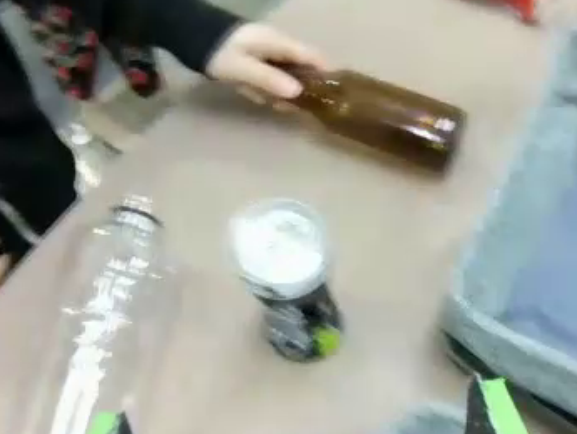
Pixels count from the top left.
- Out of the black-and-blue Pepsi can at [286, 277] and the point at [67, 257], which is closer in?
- It's the black-and-blue Pepsi can at [286, 277].
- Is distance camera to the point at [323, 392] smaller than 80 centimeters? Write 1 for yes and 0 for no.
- 1
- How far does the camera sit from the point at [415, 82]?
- 55.0 centimeters, roughly.
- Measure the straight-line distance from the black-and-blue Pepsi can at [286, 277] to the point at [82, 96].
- Around 139.4 centimeters, point to point.
